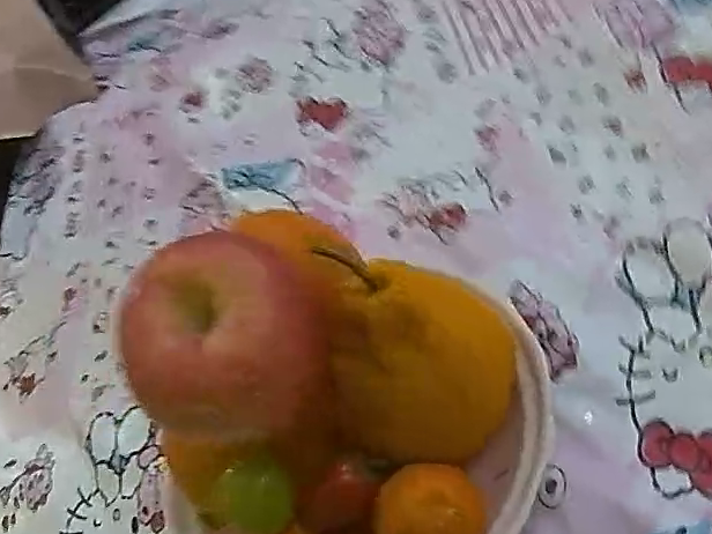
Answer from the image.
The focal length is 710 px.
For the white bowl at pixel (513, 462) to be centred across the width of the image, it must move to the left.
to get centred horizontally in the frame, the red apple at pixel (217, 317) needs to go right.
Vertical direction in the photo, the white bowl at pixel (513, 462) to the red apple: up.
